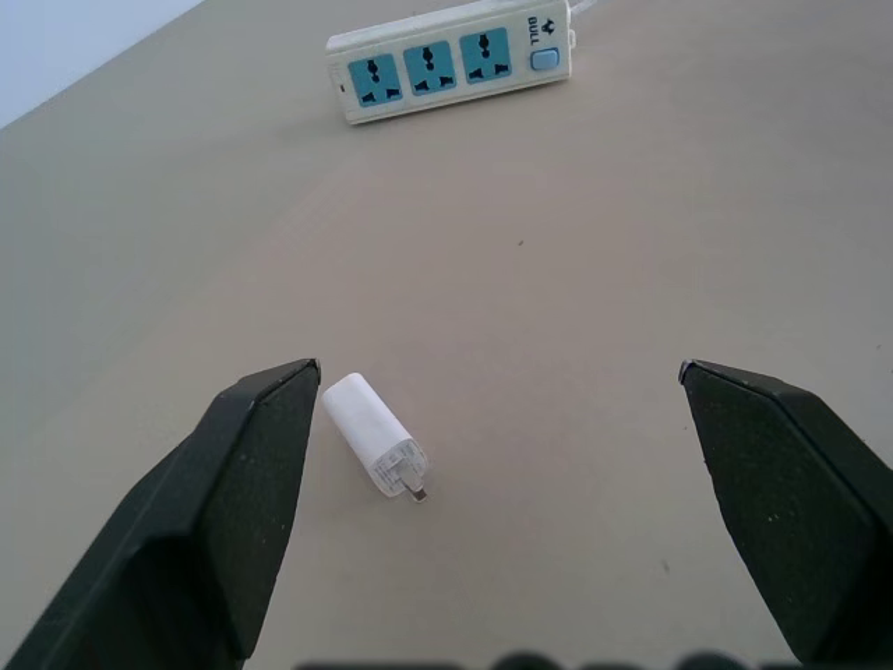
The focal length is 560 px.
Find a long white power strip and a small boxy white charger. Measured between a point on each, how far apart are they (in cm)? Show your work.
Long white power strip: pixel (489, 48), depth ~ 37.2 cm
Small boxy white charger: pixel (380, 440), depth ~ 21.7 cm
Offset across the image ~ 24.3 cm
Depth offset = 37.2 - 21.7 = 15.5 cm
Straight-line distance = sqrt(offset across the image**2 + depth offset**2) = sqrt(24.3**2 + 15.5**2) = 28.8 cm
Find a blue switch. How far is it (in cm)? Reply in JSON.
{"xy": [544, 59], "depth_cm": 37.7}
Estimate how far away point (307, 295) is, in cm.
32.1
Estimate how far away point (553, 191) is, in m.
0.331
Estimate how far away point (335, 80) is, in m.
0.384
